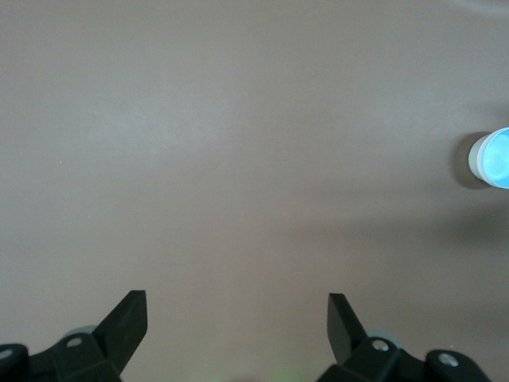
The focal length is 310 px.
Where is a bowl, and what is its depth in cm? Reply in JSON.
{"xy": [493, 158], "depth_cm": 60.2}
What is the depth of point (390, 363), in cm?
9.6
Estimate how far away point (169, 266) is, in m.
0.679
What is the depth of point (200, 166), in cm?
65.3
